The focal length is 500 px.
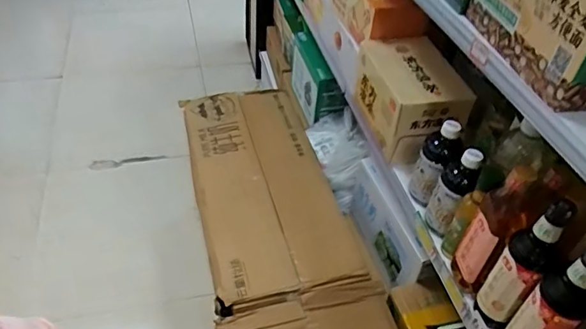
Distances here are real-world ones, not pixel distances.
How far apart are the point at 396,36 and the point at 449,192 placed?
427 mm

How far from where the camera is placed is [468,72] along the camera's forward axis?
109.9 cm

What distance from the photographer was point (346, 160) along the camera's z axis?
1.350m

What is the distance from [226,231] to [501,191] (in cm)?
57.0

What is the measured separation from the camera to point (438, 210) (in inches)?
33.64

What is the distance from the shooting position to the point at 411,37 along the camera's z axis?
1080 mm

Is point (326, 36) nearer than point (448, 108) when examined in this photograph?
No

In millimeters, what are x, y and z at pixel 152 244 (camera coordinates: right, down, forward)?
(-526, 301, 1858)

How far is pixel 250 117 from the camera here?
1382mm

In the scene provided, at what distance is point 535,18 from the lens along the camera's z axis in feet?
1.905

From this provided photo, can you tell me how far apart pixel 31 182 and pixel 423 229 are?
4.579 feet

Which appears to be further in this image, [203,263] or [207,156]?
[203,263]

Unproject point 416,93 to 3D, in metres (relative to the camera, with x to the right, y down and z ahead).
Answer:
(0.233, -0.134, 0.935)

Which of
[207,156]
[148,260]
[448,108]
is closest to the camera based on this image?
[448,108]

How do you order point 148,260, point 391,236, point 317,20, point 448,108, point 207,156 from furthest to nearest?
point 148,260, point 317,20, point 207,156, point 391,236, point 448,108

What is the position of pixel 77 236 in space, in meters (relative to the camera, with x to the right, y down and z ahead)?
(-0.789, 0.263, 1.813)

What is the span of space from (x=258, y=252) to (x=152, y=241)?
0.965 meters

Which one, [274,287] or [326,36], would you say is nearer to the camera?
[274,287]

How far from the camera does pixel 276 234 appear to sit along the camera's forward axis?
1.040 metres

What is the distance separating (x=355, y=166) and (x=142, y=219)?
0.902m

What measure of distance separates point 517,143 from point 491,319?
0.274m

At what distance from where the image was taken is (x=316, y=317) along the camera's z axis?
930mm

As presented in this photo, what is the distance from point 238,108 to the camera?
1368 mm
